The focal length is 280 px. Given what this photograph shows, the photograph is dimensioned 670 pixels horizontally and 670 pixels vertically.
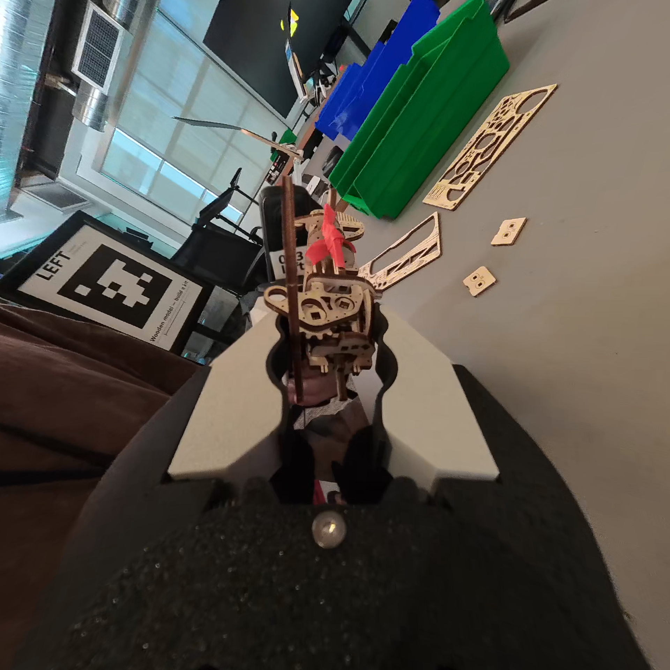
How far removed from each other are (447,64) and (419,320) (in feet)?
1.218

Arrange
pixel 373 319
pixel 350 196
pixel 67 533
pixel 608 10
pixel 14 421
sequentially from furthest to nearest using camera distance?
pixel 350 196
pixel 608 10
pixel 14 421
pixel 67 533
pixel 373 319

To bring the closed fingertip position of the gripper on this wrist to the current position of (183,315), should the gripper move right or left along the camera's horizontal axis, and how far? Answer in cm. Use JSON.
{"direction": "left", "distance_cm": 36.3}

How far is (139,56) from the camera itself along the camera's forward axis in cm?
375.4

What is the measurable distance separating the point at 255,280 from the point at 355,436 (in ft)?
3.348

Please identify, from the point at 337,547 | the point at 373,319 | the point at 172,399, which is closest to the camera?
the point at 337,547

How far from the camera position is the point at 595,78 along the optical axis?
0.942 ft

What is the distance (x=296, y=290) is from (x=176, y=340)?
0.639 metres

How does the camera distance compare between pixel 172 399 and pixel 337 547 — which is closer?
pixel 337 547

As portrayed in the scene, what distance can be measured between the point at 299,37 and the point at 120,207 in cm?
346.3

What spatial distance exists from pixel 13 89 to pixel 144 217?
90.53 inches

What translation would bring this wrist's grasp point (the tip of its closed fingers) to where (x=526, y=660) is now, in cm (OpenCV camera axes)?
(2.6, 5.8, -11.5)

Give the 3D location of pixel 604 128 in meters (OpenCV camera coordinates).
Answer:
(0.243, -0.187, 0.254)

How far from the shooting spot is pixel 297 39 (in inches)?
111.55

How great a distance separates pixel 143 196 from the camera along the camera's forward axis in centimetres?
456.5

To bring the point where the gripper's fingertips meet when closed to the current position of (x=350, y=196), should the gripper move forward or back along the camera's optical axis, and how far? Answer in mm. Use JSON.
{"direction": "forward", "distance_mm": 455}

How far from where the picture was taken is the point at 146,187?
14.913ft

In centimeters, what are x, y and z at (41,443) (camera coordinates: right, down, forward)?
(-23.9, 8.8, 22.9)

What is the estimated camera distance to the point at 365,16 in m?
3.900

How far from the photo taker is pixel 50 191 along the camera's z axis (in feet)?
11.986

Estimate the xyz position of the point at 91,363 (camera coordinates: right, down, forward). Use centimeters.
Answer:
(-27.6, 3.3, 31.8)

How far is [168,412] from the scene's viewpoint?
0.077m

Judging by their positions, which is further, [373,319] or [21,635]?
[21,635]

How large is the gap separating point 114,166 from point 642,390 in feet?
19.882

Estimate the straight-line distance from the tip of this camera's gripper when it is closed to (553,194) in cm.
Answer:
26.4

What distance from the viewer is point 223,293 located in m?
4.425

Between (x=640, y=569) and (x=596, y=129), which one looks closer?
(x=640, y=569)
